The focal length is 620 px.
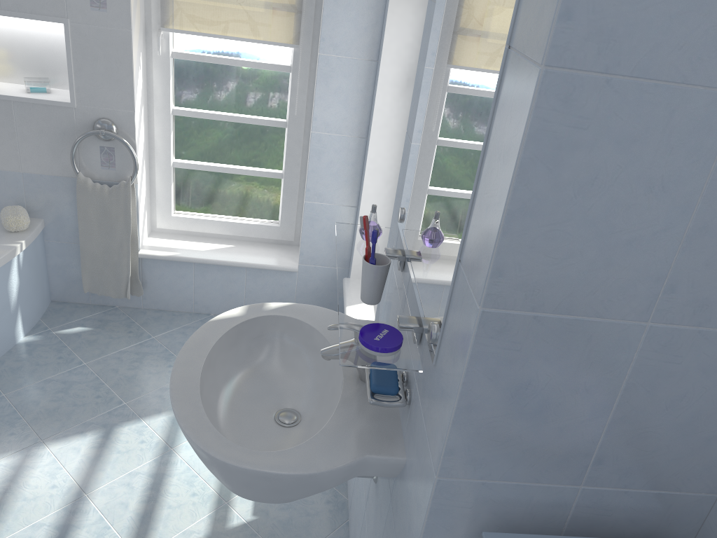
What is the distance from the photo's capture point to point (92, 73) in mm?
2591

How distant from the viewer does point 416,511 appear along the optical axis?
1144 millimetres

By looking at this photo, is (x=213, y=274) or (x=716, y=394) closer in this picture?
(x=716, y=394)

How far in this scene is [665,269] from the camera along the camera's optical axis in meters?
0.86

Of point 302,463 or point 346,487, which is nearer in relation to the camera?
point 302,463

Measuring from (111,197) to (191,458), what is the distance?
4.01ft

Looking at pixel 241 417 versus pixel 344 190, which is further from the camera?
pixel 344 190

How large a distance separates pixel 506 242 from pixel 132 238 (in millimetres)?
2442

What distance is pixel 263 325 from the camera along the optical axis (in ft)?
5.59

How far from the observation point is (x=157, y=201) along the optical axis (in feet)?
10.1

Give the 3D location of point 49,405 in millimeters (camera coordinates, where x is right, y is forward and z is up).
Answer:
(-1221, 2453, -541)

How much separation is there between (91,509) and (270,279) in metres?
1.35

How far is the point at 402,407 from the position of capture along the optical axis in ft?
4.49

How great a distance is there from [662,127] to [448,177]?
16.2 inches

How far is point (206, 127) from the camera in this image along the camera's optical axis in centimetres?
292

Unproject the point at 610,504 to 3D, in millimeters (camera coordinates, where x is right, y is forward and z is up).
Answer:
(440, 1082, -409)

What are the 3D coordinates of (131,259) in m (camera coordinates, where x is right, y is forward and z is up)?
(-1.08, 2.97, 0.05)

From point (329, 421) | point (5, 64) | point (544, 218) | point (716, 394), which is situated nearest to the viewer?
point (544, 218)

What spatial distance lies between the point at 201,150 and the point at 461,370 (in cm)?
234

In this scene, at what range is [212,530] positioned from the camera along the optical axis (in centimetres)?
205

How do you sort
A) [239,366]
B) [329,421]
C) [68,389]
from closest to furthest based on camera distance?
[329,421] < [239,366] < [68,389]

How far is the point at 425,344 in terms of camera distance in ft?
3.95

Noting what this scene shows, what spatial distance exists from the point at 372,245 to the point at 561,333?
426 mm
